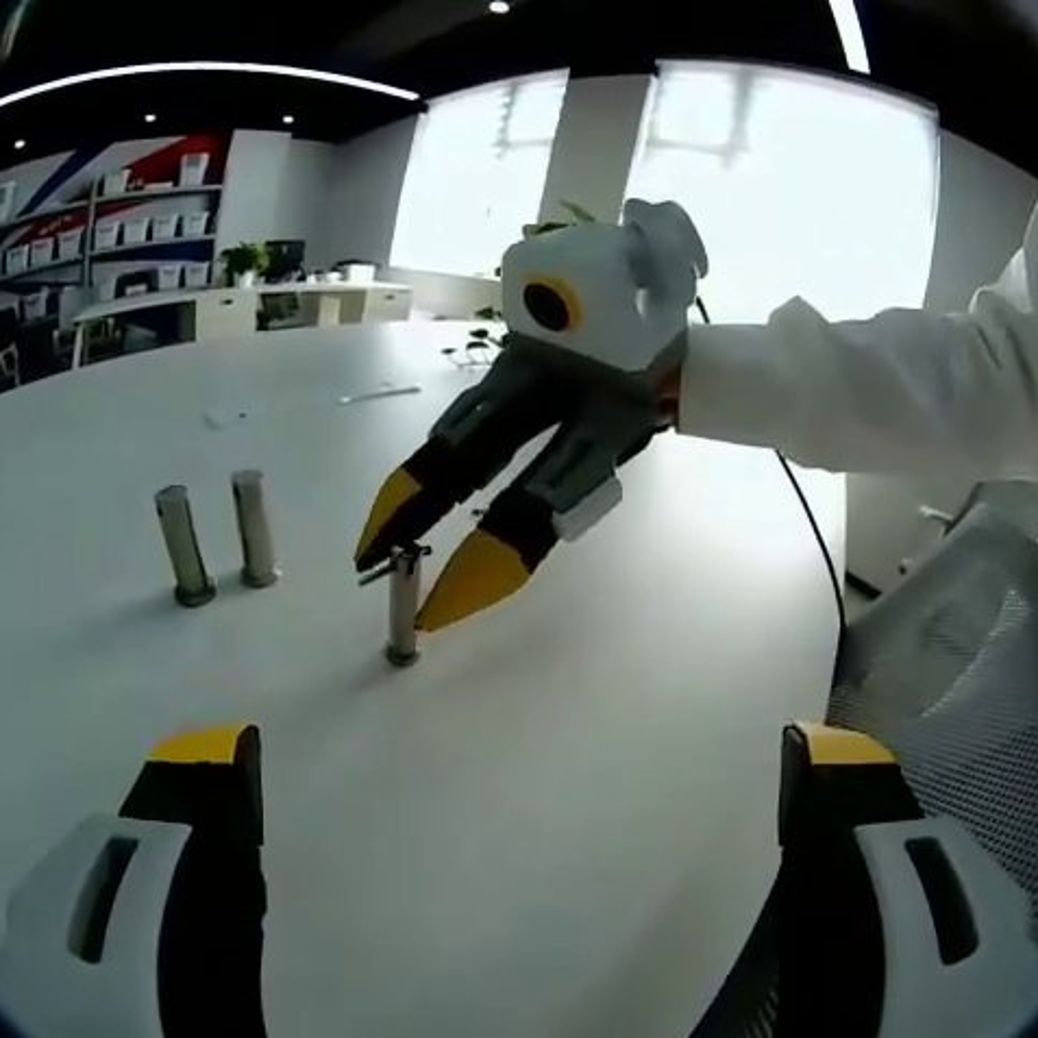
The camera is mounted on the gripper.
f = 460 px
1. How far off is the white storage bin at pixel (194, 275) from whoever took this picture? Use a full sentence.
The white storage bin at pixel (194, 275) lies at roughly 342.9 cm from the camera.
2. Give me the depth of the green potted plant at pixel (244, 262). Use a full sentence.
From the lens, the green potted plant at pixel (244, 262) is about 237.8 cm away.
